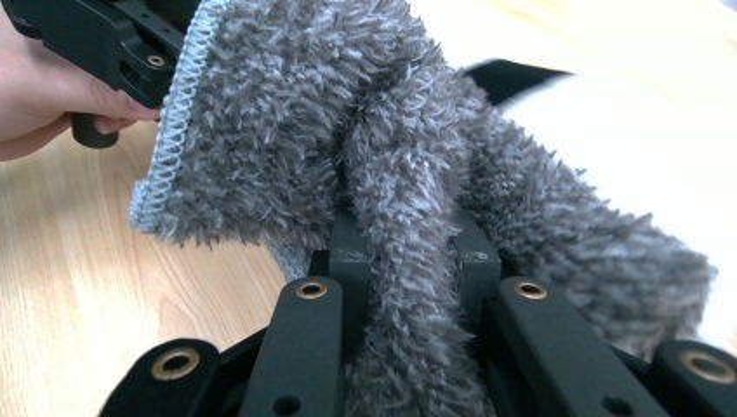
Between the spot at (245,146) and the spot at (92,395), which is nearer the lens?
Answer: The spot at (245,146)
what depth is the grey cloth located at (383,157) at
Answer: 0.088 metres
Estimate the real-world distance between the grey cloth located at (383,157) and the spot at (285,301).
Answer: 0.039 metres
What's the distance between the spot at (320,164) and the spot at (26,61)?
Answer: 0.158 metres
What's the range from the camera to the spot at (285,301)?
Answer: 0.069 metres
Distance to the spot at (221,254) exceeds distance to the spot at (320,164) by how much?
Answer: 0.137 metres
